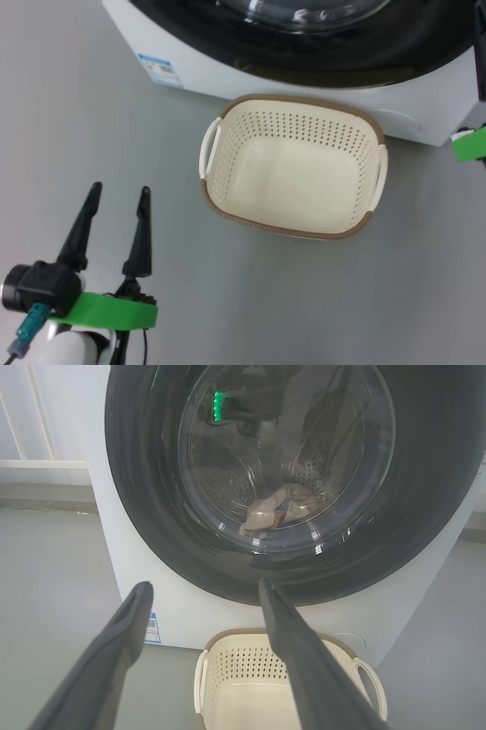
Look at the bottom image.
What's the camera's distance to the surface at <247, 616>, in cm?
Depth: 51.5 centimeters.

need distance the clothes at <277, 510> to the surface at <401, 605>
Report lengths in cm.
Just about 29.6 centimeters.

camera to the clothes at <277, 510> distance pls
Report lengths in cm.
Somewhere near 45.9 centimeters.

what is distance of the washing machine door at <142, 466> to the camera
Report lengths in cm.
Around 35.3 centimeters.

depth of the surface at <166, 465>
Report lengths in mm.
About 366 millimeters.

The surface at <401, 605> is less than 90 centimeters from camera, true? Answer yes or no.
yes

